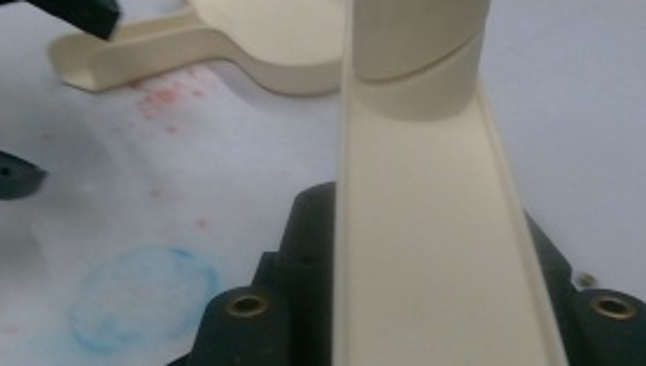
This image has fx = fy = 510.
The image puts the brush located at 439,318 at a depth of 7 centimeters.
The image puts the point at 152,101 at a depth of 27 centimeters.
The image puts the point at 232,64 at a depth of 29 centimeters.
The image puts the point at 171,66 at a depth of 29 centimeters.
